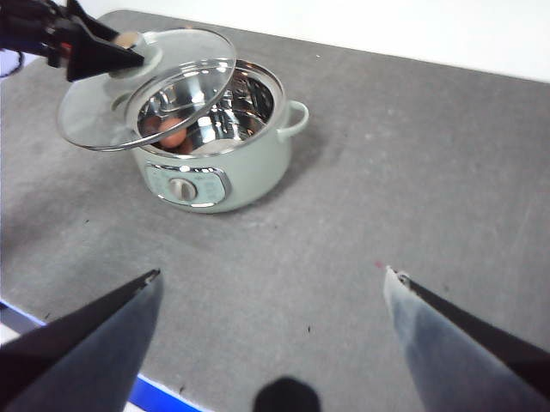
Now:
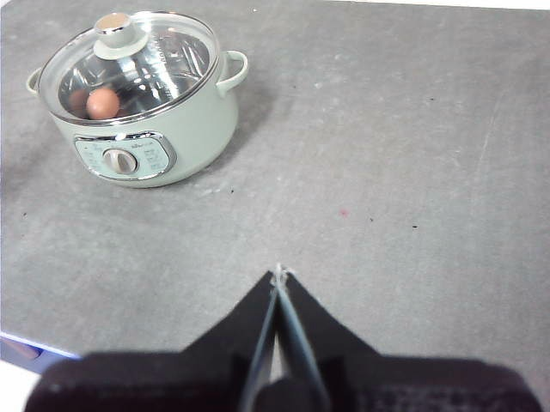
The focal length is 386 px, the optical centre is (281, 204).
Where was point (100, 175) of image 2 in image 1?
[162, 198]
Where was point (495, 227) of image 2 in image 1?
[526, 302]
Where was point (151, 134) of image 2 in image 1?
[213, 169]
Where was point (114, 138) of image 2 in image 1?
[179, 169]
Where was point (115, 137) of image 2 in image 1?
[180, 168]
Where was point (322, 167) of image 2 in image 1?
[363, 217]
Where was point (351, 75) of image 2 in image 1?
[402, 131]
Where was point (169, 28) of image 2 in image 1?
[242, 72]
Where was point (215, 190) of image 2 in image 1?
[259, 224]
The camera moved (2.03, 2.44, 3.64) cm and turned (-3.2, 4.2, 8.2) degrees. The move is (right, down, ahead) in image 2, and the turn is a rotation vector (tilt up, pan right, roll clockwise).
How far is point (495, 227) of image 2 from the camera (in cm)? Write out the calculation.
Match in image 1: (526, 302)
Lens distortion: small
Corrected for the turn = (526, 302) rotated by (3.2, -4.2, -8.2) degrees = (495, 244)
Disparity in y = 244 − 227 = 17 px
Pixels from centre = 244 − 204 = 40 px
Depth = (focal length × move down − pixels from centre × move ahead) ÷ disparity = (386 × 2.44 − 40 × 3.64) ÷ 17 = (941.84 − 145.6) ÷ 17 = 796.24 ÷ 17 = 46.8 cm
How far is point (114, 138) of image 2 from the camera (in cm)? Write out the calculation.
Match in image 1: (179, 169)
Lens distortion: small
Corrected for the turn = (179, 169) rotated by (3.2, -4.2, -8.2) degrees = (142, 164)
Disparity in x = 142 − 114 = 28 px
Pixels from centre = 142 − 281 = -139 px
Depth = (focal length × move right − pixels from centre × move ahead) ÷ disparity = (386 × 2.03 − (-139) × 3.64) ÷ 28 = (783.58 − (-505.96)) ÷ 28 = 1289.54 ÷ 28 = 46.1 cm
